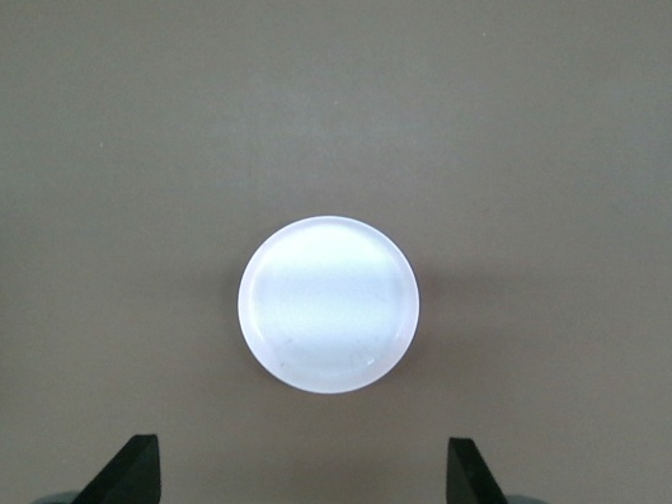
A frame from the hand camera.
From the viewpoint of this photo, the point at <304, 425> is 535 mm away.
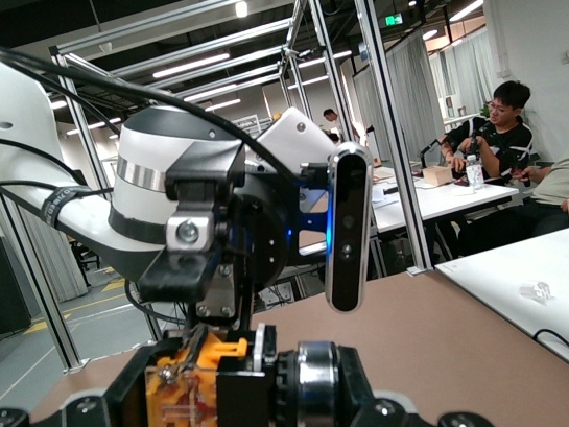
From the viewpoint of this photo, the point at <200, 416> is 129 mm away.
